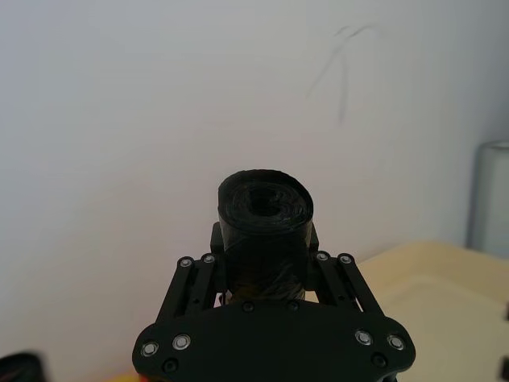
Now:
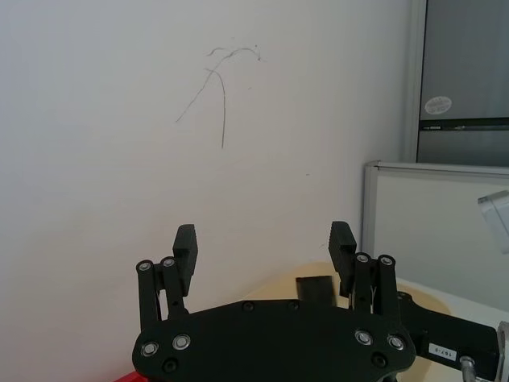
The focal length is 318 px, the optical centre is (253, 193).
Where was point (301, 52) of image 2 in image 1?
[422, 27]
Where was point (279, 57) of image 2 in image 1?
[400, 33]
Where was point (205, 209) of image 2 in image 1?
[322, 180]
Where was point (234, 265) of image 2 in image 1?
[342, 236]
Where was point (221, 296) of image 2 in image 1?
hidden
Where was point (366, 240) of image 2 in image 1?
[475, 227]
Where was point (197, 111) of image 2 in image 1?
[322, 88]
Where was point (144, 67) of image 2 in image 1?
[282, 48]
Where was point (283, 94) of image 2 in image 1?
[401, 70]
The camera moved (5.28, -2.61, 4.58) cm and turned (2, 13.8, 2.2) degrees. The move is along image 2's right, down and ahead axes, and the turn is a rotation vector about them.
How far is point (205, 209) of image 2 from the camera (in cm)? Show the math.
In image 1: (322, 180)
Lens distortion: small
With the camera's turn undone = (322, 180) rotated by (-2, -13.8, -2.2) degrees = (244, 190)
Shift in x = 244 - 205 = 39 px
Pixels from centre = 244 - 253 = -9 px
Depth = (focal length * move right - pixels from centre * move ahead) / shift = (318 * 5.28 - (-9) * 4.58) / 39 = (1679.04 - (-41.22)) / 39 = 1720.26 / 39 = 44.1 cm
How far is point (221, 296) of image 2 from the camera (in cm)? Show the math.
In image 1: hidden, so can't triangulate
Depth ~ 50.9 cm
